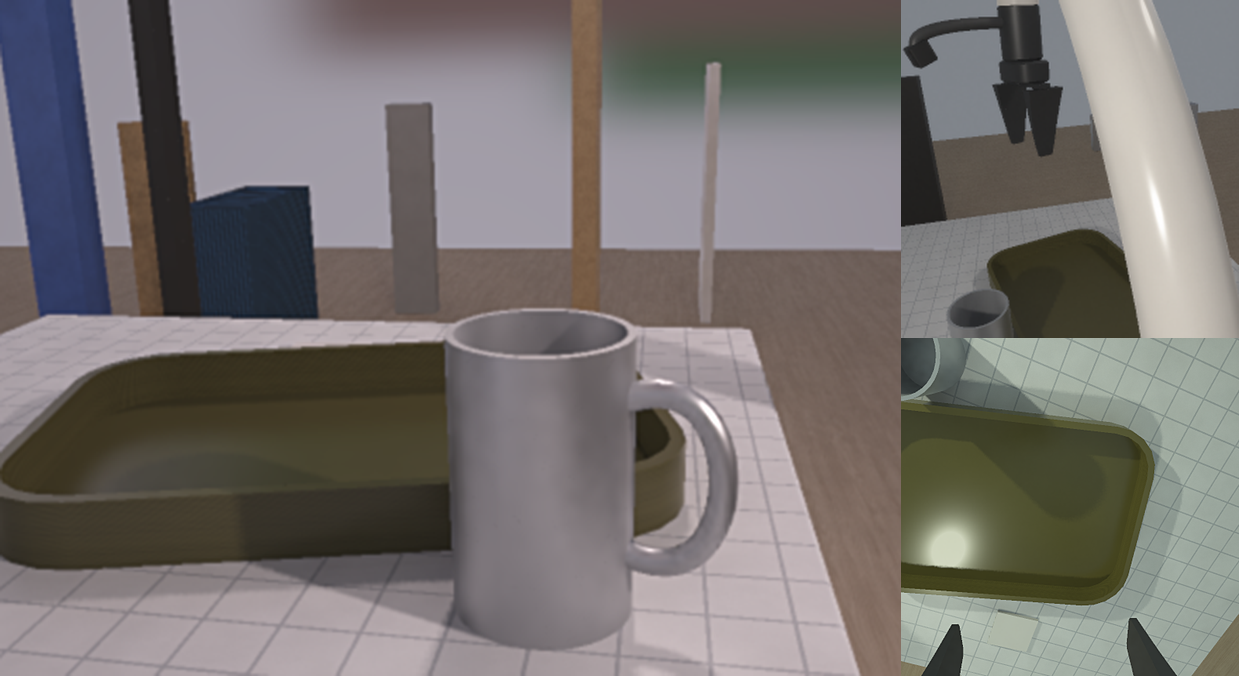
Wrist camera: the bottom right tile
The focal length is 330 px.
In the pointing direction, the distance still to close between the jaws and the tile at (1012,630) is 23.5 cm.
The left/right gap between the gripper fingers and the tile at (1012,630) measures 3.6 cm left.
